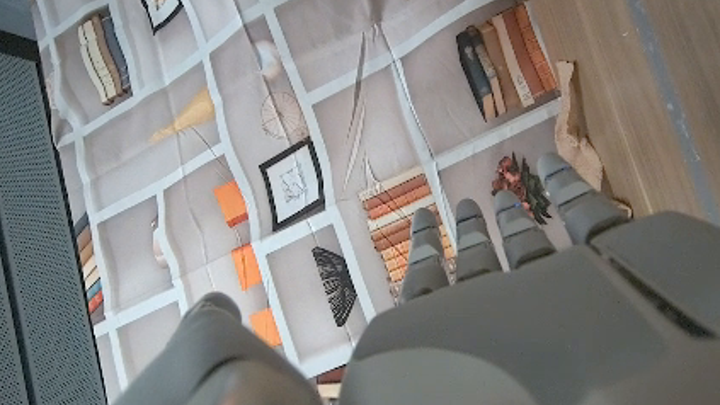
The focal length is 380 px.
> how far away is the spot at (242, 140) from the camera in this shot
approx. 632 mm
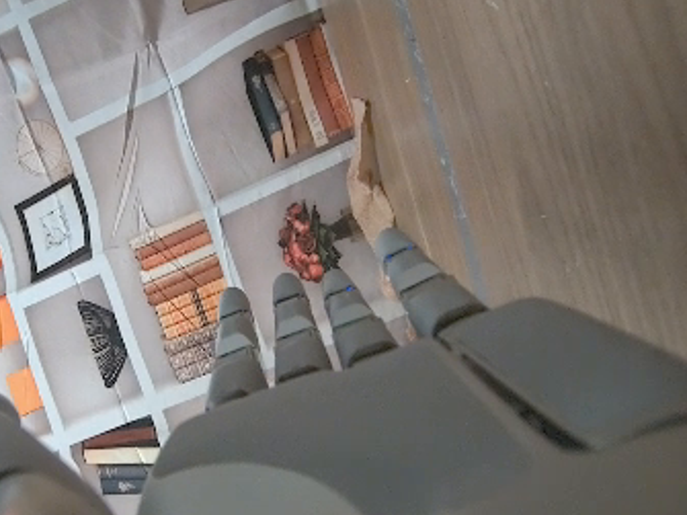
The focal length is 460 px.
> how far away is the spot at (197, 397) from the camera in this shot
approx. 560 mm
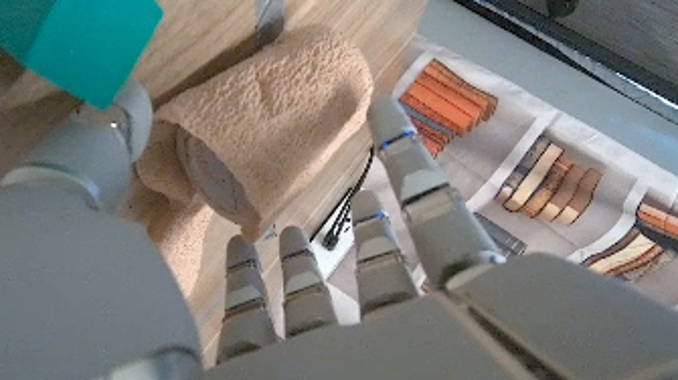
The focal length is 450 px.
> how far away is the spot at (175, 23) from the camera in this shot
approx. 135 mm
